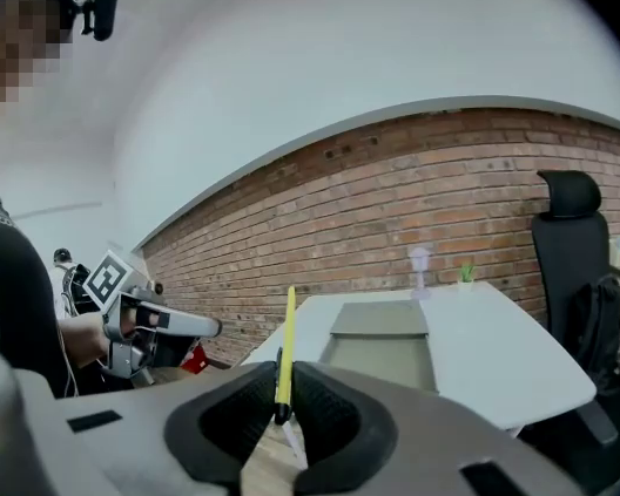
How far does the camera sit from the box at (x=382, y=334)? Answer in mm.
376
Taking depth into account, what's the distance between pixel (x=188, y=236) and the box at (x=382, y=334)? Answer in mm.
1365
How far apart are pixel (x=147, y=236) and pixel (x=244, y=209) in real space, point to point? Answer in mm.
1080
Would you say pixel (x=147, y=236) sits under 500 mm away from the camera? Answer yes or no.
No
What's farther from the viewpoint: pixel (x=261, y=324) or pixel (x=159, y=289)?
pixel (x=261, y=324)
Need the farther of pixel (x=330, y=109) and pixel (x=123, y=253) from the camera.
pixel (x=123, y=253)
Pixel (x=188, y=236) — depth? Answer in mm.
1156
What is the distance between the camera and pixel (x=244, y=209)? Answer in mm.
934
